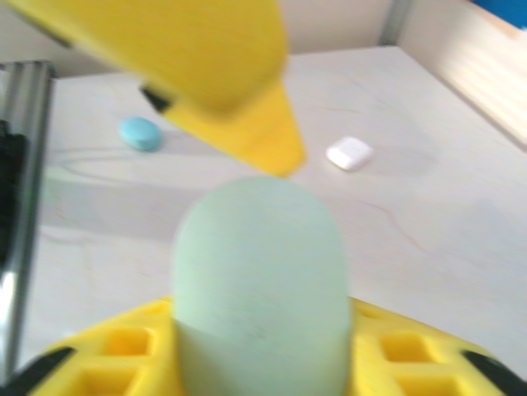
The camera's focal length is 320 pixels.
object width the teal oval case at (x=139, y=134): 0.061 metres.
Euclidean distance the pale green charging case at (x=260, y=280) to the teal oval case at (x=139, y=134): 0.418 metres.
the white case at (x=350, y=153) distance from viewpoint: 0.452 metres.
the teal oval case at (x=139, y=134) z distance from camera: 0.440 metres.
